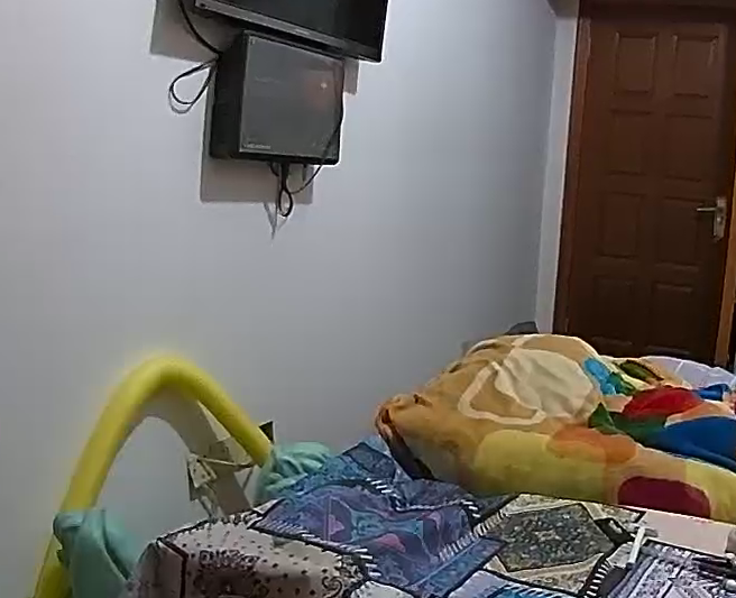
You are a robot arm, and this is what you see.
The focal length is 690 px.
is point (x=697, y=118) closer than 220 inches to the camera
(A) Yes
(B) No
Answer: A
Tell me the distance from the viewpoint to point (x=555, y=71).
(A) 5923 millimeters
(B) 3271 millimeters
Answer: B
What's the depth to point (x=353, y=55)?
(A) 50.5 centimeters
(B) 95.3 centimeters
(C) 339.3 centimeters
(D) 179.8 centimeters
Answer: D
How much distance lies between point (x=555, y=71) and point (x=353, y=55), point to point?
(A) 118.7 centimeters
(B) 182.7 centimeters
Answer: B
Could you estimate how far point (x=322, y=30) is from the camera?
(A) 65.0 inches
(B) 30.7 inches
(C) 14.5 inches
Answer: A
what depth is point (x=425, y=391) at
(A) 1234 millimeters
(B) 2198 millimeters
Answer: A
